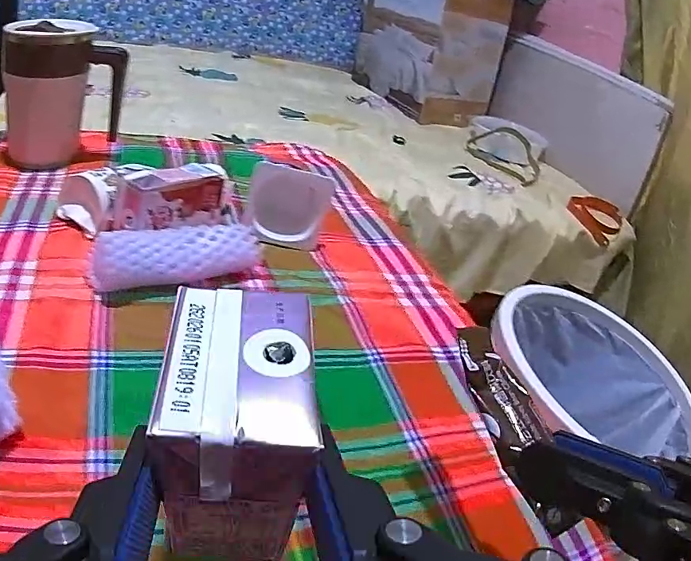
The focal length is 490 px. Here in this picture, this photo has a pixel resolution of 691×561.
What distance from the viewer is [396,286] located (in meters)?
0.377

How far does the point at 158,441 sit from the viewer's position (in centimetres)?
8.9

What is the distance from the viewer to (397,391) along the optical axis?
28.0cm

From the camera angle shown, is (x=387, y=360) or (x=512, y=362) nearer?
(x=387, y=360)

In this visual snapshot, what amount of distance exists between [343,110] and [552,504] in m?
1.170

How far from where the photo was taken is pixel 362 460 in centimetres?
23.1

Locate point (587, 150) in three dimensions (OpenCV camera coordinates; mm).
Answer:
(704, -366, 1242)

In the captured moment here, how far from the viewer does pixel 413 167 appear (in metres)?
0.914

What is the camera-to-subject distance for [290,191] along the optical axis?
368mm

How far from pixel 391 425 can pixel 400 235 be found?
0.235 m

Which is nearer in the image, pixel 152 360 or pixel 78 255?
pixel 152 360

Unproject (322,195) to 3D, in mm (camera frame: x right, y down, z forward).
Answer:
(-16, -65, 371)

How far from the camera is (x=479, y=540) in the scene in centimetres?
20.8

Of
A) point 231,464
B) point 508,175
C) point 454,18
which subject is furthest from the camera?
point 454,18

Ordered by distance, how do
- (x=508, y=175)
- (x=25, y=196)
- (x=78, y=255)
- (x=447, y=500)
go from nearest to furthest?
(x=447, y=500)
(x=78, y=255)
(x=25, y=196)
(x=508, y=175)

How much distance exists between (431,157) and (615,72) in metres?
0.712

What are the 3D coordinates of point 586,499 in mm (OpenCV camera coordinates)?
(80, 65, 130)

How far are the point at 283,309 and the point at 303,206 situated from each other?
10.22 inches

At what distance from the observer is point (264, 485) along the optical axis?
0.326 ft

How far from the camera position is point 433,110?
1391mm

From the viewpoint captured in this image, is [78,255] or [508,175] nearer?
[78,255]

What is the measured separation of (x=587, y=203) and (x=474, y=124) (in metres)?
0.431

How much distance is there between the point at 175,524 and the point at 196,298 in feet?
0.198
